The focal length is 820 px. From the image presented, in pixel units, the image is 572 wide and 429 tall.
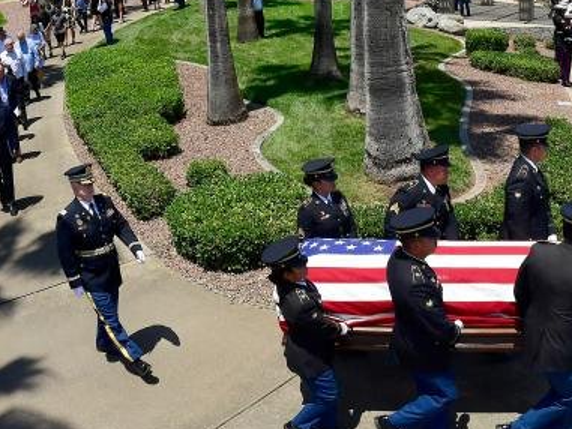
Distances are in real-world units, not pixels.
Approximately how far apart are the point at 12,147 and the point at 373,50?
20.2ft

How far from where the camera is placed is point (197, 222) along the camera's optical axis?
31.6 ft

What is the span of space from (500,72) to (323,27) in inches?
193

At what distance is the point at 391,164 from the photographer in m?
11.6

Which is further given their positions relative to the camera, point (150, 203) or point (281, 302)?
point (150, 203)

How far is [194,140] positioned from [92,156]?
178 centimetres

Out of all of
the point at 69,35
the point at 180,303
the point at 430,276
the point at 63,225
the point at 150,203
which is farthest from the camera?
the point at 69,35

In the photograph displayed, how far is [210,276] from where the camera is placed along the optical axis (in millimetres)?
9310

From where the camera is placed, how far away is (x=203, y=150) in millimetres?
13811

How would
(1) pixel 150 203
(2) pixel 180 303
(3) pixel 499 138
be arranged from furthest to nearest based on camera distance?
1. (3) pixel 499 138
2. (1) pixel 150 203
3. (2) pixel 180 303

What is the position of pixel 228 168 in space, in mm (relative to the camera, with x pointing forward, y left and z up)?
(12852, 896, 721)

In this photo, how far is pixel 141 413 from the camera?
6806 mm

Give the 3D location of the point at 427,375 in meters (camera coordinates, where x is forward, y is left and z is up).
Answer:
(5.67, -0.97, -1.11)

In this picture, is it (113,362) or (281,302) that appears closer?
(281,302)

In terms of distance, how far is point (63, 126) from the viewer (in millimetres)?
15664

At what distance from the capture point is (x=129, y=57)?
18.6 meters

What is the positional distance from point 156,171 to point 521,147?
601 cm

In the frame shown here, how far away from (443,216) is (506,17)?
23402 mm

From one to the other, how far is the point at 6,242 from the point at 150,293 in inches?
108

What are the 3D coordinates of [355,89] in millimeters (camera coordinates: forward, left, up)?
(15029, -1277, 2318)

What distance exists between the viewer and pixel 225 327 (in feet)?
26.7

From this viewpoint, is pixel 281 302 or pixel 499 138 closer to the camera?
pixel 281 302

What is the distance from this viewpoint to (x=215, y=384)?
7.14 m
